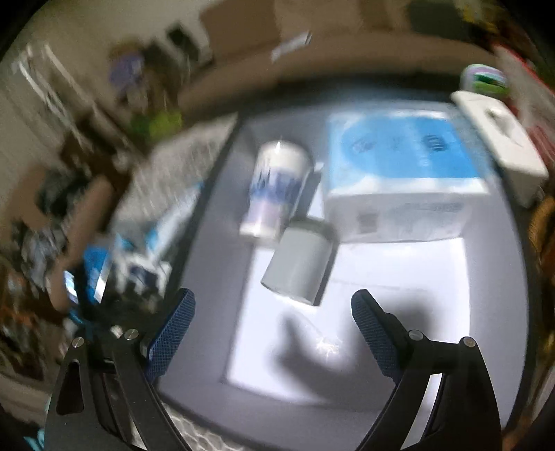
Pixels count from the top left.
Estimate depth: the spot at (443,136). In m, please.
approximately 0.164 m

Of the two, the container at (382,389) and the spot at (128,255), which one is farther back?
the spot at (128,255)

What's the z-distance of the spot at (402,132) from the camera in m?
approximately 0.185 m

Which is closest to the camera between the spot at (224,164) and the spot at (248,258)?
the spot at (224,164)

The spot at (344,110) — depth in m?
approximately 0.221 m

